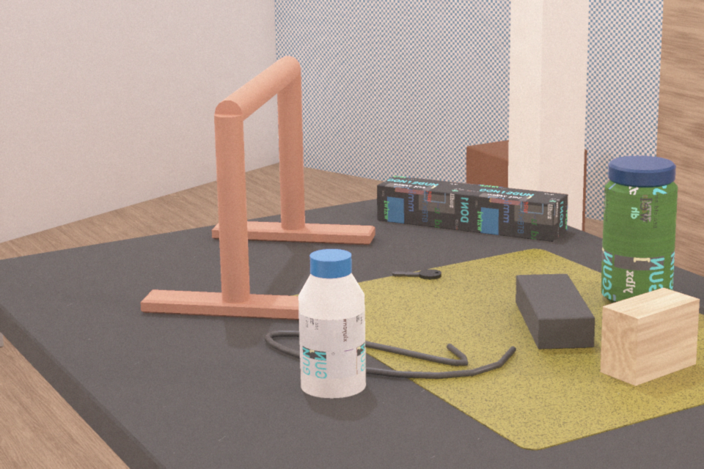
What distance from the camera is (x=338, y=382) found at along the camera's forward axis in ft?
3.382

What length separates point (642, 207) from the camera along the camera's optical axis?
1174 mm

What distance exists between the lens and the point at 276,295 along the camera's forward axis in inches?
47.88

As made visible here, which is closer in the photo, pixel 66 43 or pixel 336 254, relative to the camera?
pixel 336 254

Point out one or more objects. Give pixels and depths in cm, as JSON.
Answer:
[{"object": "key", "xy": [420, 274], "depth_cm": 129.3}]

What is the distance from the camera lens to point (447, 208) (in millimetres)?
1442

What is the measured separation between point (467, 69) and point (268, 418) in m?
4.071

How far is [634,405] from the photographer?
101.0cm

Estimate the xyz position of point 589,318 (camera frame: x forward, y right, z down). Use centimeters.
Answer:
(111.2, 18.6, 6.6)

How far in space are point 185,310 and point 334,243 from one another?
0.239 meters

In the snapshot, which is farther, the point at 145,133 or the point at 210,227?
the point at 145,133

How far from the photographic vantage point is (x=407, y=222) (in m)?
1.467

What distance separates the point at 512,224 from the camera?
141.4cm

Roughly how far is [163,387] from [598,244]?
0.515 m

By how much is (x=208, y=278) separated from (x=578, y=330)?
0.366m

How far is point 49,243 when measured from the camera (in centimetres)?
462.5

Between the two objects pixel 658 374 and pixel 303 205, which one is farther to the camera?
pixel 303 205

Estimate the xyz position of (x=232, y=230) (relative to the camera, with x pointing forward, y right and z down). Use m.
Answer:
(1.181, -0.099, -0.003)
